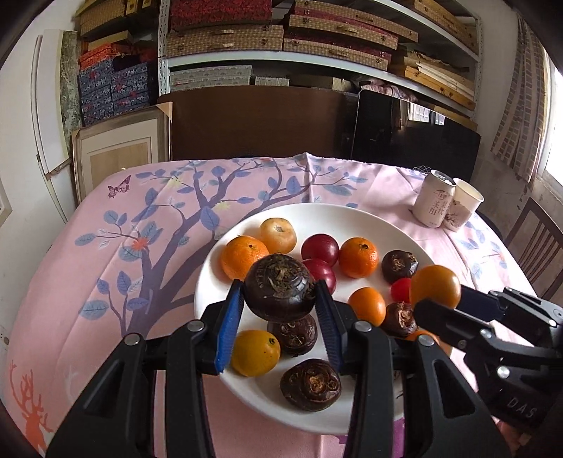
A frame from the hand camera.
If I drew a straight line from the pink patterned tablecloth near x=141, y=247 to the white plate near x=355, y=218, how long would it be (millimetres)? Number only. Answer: 285
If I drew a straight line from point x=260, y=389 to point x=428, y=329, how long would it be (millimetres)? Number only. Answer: 119
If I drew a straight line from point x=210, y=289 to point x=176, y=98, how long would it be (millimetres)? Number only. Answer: 997
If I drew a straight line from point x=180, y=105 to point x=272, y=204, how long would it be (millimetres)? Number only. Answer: 853
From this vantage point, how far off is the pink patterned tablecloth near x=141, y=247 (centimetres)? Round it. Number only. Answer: 24
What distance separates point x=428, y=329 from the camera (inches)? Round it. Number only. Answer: 4
